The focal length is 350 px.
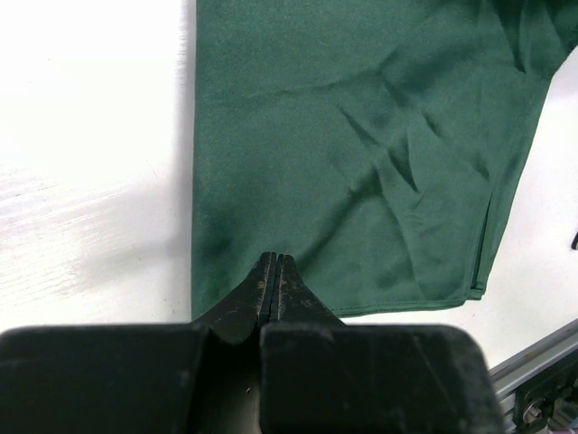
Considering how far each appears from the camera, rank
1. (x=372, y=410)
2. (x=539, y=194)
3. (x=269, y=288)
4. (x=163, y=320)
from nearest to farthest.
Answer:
(x=372, y=410) < (x=269, y=288) < (x=163, y=320) < (x=539, y=194)

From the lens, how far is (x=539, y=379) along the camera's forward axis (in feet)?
1.243

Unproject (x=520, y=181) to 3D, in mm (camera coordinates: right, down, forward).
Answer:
(179, -32, 273)

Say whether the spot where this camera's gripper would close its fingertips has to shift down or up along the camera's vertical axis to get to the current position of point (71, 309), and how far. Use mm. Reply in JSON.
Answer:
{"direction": "down", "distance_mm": 26}

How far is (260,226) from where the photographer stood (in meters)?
0.195

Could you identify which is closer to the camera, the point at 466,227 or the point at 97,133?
the point at 97,133

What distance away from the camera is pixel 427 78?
0.208 metres

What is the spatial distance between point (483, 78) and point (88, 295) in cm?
26.3

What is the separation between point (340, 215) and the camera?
212 mm

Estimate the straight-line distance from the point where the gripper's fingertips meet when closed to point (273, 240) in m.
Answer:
0.052

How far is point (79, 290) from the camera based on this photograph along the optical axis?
0.550 feet

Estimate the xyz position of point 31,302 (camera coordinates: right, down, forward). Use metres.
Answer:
(-0.120, 0.037, 0.161)

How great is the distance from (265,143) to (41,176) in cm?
10.0

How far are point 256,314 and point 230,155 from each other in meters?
0.109

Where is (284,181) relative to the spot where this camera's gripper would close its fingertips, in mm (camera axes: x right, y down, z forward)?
(2, -38, 44)

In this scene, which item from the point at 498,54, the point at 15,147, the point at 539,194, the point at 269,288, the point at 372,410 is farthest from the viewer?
the point at 539,194

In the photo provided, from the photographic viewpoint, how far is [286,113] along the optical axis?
0.182m

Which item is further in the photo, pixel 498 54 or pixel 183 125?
pixel 498 54

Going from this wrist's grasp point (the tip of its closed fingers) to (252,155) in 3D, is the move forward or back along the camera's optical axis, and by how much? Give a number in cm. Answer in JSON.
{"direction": "forward", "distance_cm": 3.1}

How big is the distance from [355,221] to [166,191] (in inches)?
4.40

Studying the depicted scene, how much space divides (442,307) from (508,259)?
78 millimetres

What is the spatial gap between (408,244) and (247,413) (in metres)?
0.195

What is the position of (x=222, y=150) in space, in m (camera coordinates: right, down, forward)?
(-0.034, -0.035, 0.173)

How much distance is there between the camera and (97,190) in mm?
157

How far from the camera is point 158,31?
0.148m

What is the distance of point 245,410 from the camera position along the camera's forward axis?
0.213 ft

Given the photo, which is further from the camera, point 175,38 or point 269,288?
point 175,38
